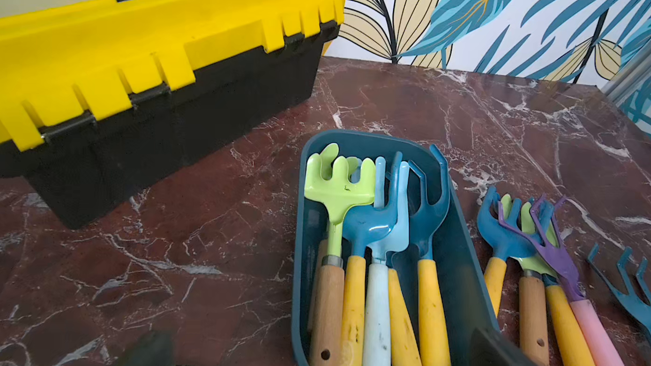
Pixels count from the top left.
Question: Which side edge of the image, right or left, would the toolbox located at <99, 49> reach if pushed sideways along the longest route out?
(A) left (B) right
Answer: (B)

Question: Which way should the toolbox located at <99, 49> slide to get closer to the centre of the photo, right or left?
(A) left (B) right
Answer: (B)

